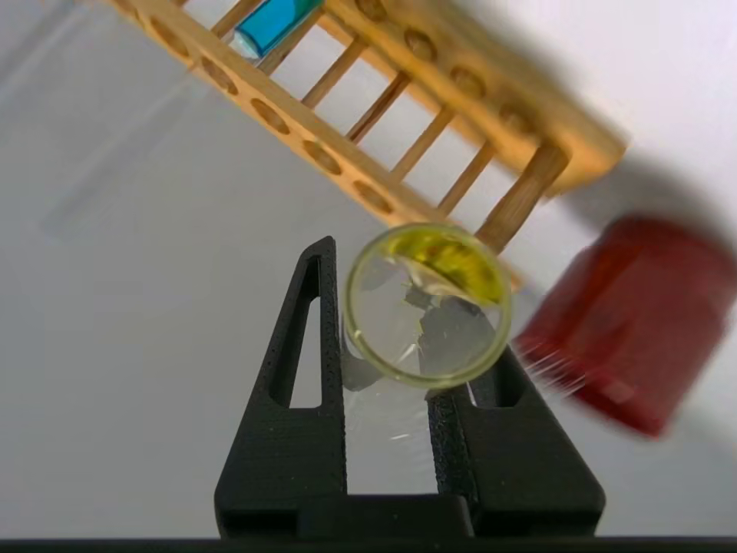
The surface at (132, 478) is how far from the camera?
0.392 m

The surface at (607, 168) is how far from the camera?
0.229 m

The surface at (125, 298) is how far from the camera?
0.402 m

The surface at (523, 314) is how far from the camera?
0.449 m

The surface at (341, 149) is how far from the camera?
0.208 m

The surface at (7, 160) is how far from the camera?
0.399 m

